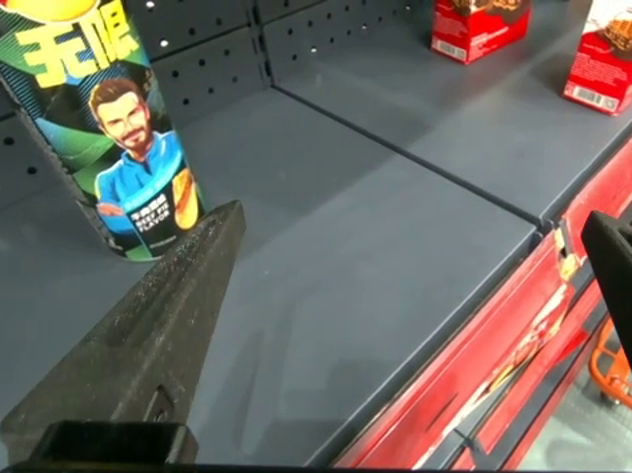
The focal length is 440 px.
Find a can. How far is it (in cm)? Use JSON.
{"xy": [60, 47], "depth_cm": 19.1}
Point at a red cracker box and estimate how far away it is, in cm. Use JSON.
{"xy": [480, 25], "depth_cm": 44.3}
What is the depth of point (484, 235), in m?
0.290
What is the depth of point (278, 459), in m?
0.202
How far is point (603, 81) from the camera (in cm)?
37.4
